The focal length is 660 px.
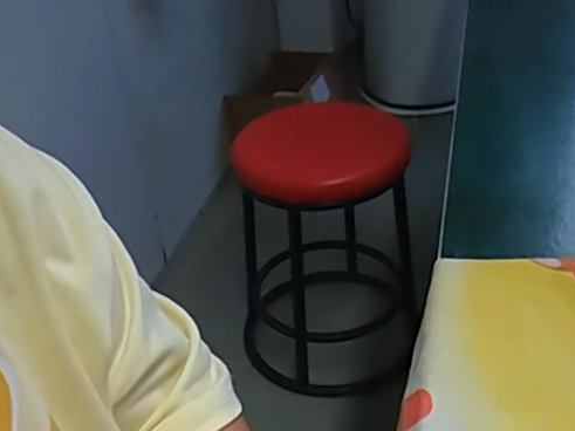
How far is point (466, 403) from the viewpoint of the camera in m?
0.319

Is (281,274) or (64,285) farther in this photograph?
(281,274)

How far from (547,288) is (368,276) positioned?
1242 mm

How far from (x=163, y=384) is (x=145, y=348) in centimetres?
3.3

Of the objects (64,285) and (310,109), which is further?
(310,109)

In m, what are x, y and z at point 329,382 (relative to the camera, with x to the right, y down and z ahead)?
(0.083, 0.327, 1.297)

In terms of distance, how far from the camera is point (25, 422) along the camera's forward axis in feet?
0.723

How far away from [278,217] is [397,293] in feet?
1.237

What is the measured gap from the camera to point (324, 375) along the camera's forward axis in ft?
4.267

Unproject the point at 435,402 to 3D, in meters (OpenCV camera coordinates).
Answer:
(0.073, 0.092, 0.323)

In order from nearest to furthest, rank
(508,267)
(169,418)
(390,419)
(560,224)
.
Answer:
(169,418) < (508,267) < (560,224) < (390,419)

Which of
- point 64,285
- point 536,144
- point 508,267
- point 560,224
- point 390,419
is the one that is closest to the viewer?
point 64,285

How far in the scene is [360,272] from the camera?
63.87 inches

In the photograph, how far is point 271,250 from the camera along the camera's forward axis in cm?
141.2

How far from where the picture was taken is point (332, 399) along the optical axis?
4.224 feet

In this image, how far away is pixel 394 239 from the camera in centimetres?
148.1

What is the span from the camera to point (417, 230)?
1401 mm

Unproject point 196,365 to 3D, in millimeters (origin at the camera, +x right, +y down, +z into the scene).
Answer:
(-47, 77, 342)

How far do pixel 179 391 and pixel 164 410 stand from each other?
0.012 metres

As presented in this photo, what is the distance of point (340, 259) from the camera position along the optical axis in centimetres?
161.4

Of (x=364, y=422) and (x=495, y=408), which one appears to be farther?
(x=364, y=422)

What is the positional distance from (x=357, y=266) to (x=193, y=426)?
131.5 cm

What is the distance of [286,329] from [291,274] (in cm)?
11.5
